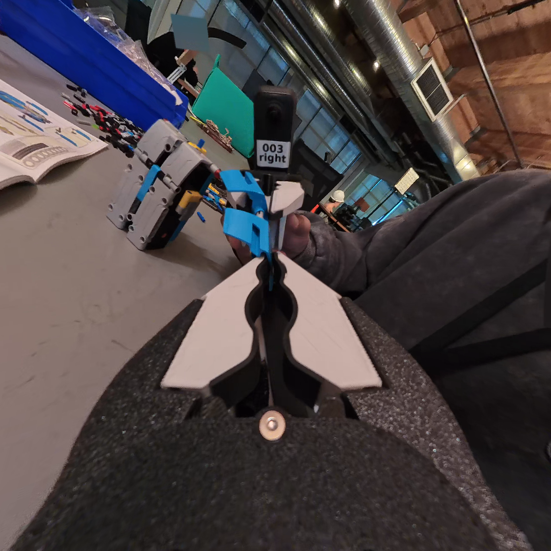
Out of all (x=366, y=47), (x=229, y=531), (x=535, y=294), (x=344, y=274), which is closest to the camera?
(x=229, y=531)

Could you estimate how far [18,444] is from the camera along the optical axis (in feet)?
0.33

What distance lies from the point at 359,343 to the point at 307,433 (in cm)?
3.5

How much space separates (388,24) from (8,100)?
4072mm

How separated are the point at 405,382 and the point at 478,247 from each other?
296 millimetres

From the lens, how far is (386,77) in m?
4.14

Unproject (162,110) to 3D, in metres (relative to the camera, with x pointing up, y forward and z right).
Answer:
(0.347, 0.486, -0.237)

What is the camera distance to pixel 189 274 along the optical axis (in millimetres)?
265

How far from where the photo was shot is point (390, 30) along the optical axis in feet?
9.13

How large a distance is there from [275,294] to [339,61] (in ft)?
18.56

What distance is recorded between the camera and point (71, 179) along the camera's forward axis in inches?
9.74

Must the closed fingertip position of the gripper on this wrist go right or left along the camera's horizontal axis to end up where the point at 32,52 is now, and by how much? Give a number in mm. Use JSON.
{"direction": "left", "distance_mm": 436}

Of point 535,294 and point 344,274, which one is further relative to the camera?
point 344,274

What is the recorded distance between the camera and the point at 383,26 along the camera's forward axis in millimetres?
2760

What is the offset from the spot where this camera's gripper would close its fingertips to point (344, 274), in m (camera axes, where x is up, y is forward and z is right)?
(-0.013, 0.251, 0.120)

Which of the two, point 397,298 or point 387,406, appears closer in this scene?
point 387,406

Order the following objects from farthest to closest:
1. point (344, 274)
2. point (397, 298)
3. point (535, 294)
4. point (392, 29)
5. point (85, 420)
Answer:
1. point (392, 29)
2. point (344, 274)
3. point (397, 298)
4. point (535, 294)
5. point (85, 420)

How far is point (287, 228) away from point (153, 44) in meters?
3.69

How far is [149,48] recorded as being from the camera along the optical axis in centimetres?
262.0

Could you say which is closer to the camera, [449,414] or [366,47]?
[449,414]

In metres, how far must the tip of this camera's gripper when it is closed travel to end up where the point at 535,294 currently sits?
0.25

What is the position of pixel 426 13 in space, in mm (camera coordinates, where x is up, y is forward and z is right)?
(3460, 3047, 1992)

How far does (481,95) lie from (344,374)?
16.479 feet

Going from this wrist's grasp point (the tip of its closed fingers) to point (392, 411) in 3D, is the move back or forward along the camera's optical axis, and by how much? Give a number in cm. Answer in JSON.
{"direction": "back", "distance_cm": 9.5}

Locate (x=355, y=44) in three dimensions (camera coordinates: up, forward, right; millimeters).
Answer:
(4027, 4038, 1396)

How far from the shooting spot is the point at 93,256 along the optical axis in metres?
0.20

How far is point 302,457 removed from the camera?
47mm
